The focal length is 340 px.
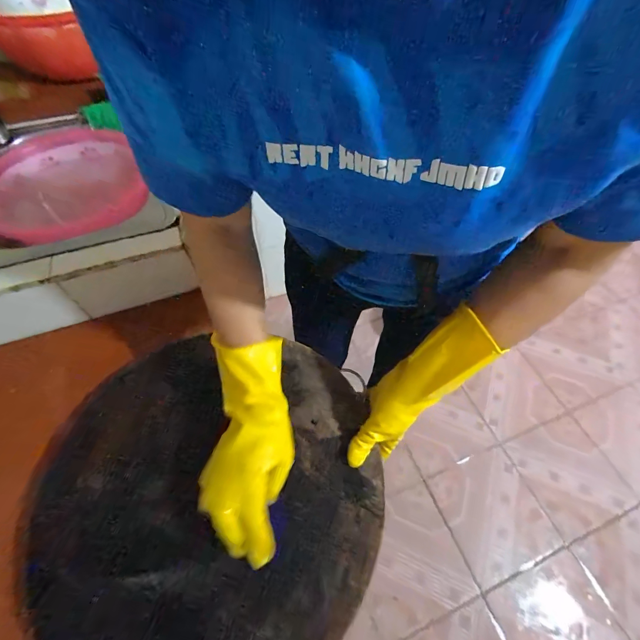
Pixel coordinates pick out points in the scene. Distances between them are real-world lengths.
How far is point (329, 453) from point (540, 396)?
1.189m

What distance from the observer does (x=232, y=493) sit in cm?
36.2

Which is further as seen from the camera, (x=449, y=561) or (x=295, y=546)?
(x=449, y=561)

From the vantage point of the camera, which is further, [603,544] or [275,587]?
[603,544]

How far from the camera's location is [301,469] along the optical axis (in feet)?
1.488

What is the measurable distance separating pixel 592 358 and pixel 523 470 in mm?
649

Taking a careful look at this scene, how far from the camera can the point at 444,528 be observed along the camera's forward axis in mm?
1056

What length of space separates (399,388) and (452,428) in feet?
2.945

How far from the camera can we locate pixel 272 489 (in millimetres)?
380

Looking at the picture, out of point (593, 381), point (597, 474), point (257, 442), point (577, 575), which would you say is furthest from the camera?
point (593, 381)

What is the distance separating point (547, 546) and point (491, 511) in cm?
17.0

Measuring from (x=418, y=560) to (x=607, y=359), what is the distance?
1.127 m

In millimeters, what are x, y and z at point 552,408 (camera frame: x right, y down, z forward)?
(860, 325, 1276)

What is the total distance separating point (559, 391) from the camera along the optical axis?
1.317m

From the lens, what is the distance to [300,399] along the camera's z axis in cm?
49.6

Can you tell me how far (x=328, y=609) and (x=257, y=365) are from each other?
267 millimetres

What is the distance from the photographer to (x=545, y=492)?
1130 millimetres

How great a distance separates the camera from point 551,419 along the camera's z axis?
4.117 ft

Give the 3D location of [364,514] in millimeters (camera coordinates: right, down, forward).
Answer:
(54, 232, 419)

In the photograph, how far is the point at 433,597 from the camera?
3.214 ft

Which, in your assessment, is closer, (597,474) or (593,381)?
(597,474)

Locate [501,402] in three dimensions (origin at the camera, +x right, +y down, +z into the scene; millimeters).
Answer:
(665, 300, 1260)

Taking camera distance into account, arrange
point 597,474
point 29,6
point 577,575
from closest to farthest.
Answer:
point 29,6, point 577,575, point 597,474
